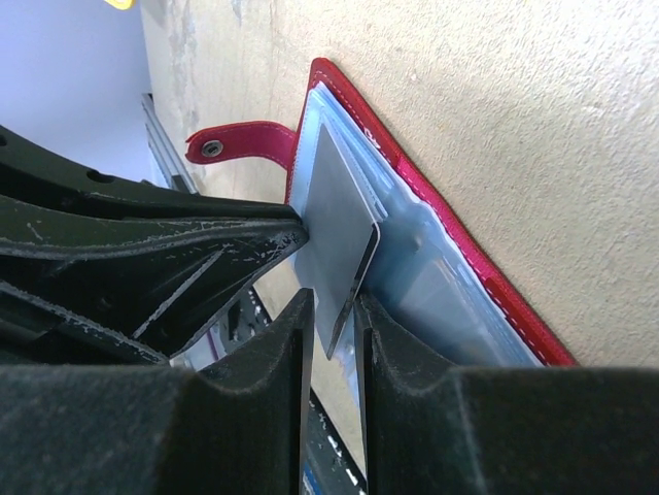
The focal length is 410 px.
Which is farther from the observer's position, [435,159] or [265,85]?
[265,85]

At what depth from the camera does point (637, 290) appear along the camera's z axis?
7.4 centimetres

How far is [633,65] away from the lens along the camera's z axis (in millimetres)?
67

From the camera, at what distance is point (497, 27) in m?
0.087

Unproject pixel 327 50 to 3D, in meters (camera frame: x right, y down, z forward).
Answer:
(-0.003, -0.074, 0.147)

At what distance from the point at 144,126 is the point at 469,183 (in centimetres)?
60.0

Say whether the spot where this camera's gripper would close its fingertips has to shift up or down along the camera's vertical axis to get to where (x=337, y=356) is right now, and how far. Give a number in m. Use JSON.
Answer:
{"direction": "down", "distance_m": 0.034}

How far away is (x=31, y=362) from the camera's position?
0.435 ft

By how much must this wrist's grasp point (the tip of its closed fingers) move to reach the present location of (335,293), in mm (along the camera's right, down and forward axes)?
(1, 1, 16)

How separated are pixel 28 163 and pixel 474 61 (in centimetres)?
14.4

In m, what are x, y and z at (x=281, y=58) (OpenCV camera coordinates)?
(-0.025, -0.087, 0.181)

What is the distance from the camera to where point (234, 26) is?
0.727 feet

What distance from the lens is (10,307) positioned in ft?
0.400

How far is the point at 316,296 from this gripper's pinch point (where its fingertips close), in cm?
3.4

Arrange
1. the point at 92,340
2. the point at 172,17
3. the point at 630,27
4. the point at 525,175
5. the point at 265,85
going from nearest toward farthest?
the point at 630,27 < the point at 525,175 < the point at 92,340 < the point at 265,85 < the point at 172,17

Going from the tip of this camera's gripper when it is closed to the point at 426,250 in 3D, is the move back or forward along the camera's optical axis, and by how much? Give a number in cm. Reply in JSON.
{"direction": "back", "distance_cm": 3.1}

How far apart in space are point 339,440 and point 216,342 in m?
0.257

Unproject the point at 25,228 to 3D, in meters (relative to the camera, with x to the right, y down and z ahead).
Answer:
(-0.092, -0.007, 0.118)

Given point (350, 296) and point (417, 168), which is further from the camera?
point (350, 296)

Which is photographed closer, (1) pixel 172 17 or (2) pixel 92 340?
(2) pixel 92 340

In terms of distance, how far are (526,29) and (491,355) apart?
76mm

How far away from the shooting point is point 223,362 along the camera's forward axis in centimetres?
8.1

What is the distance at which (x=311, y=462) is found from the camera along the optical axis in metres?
0.254

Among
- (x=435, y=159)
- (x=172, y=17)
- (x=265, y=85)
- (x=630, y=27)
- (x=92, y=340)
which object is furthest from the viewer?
(x=172, y=17)

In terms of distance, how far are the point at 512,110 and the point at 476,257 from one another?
0.036m

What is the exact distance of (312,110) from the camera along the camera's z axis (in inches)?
5.85
